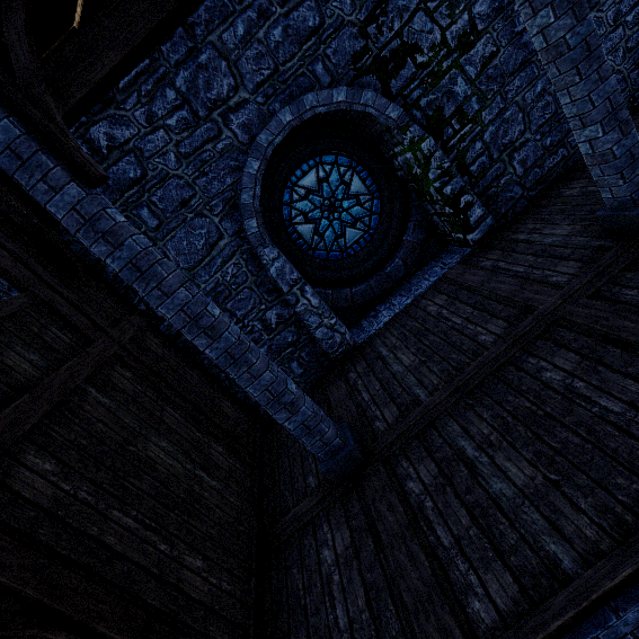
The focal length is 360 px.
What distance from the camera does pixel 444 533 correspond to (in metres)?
3.09

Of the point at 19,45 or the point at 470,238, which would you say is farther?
the point at 470,238

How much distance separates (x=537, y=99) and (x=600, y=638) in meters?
7.40

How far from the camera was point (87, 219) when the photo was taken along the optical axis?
330cm

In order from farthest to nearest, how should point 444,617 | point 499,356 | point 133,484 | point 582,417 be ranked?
1. point 499,356
2. point 133,484
3. point 582,417
4. point 444,617

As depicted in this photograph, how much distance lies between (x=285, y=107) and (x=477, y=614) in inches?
254

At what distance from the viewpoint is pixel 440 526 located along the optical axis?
316cm

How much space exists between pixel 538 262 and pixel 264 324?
4530mm

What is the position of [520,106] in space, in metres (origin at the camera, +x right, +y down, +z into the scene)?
(3.48, -3.68, 6.24)

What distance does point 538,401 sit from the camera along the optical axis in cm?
344

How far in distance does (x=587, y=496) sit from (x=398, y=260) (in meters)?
5.61

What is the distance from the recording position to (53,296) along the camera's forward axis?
4.59 metres

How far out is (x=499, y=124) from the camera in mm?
6272

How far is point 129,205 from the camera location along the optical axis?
19.1 ft

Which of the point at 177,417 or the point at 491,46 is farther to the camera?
the point at 491,46

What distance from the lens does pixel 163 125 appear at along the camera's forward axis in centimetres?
561

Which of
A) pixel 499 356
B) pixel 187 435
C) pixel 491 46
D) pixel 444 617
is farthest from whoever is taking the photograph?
pixel 491 46

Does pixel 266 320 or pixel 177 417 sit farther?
pixel 266 320

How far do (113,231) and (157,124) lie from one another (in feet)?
10.3

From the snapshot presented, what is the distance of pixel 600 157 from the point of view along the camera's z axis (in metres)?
3.94

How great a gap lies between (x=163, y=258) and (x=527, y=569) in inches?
159

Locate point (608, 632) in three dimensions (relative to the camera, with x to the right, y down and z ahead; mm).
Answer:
(1773, 1928, 2094)

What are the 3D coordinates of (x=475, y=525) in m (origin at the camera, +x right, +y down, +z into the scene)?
(1.32, 1.75, 2.96)
